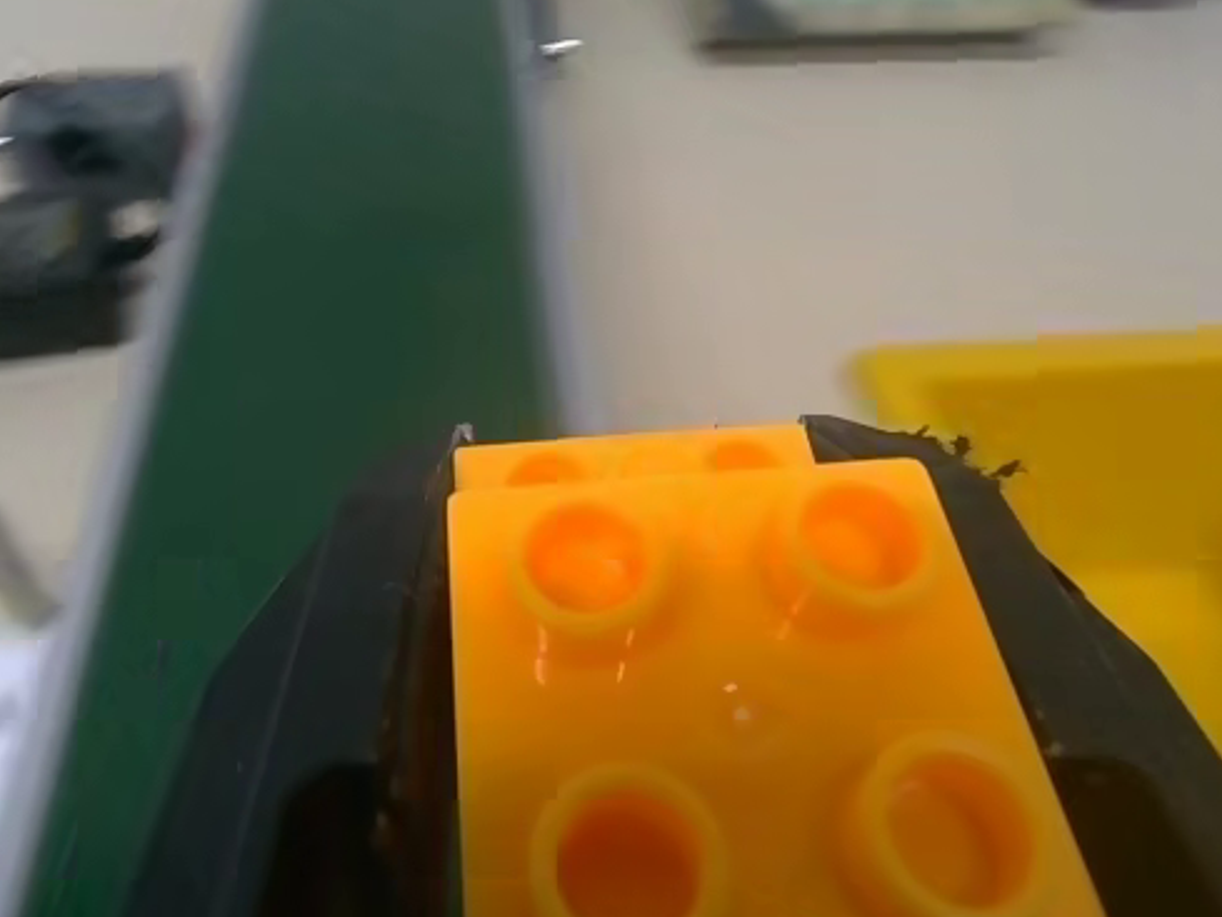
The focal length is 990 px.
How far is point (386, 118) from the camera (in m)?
0.29
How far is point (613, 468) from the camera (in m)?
0.08
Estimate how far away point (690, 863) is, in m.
0.06
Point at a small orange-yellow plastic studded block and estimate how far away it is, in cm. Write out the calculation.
Position in the image: (743, 735)
Edges: (459, 730), (1018, 708)
Apparent size = √((1018 − 459)² + (730 − 708)²) = 559 px
Actual size ≈ 3.5 cm
Distance = focal length × actual size ÷ apparent size = 990 × 3.5 ÷ 559 = 6.2 cm
